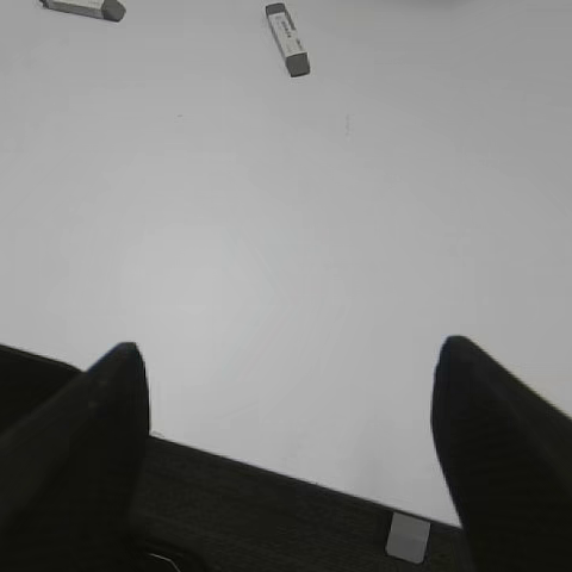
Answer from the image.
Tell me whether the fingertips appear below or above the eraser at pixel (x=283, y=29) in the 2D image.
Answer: below
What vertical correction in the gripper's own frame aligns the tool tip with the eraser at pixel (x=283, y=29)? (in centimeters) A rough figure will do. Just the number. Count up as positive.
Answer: 5
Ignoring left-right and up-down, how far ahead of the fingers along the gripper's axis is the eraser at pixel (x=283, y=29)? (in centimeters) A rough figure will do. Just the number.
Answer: 37
